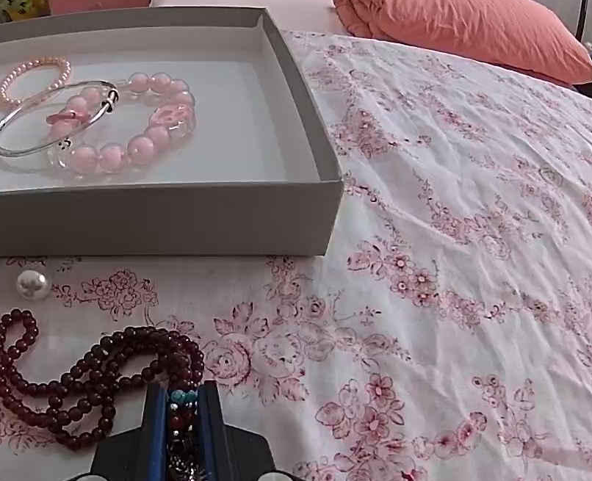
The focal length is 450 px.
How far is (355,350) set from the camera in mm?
144

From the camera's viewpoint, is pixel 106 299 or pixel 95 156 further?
pixel 95 156

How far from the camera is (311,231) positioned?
15.9 cm

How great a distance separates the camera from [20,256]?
0.147m

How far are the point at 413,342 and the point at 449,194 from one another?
93 millimetres

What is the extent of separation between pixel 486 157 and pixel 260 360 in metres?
0.190

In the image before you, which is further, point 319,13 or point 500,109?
point 319,13

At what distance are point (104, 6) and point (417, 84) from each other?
175.1 cm

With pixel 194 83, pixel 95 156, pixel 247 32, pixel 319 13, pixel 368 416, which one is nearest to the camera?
pixel 368 416

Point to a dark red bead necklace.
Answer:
(80, 382)

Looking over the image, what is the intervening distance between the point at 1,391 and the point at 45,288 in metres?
0.040

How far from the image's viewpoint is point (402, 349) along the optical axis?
0.147m

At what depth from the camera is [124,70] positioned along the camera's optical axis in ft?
0.854

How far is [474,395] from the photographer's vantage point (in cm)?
13.9

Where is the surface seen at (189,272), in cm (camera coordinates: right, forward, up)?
(-3.7, 15.5, -1.1)

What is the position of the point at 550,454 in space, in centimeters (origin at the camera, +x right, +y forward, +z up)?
(9.3, 12.6, -6.8)

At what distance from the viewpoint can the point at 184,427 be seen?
0.103 meters

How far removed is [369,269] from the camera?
0.170 m
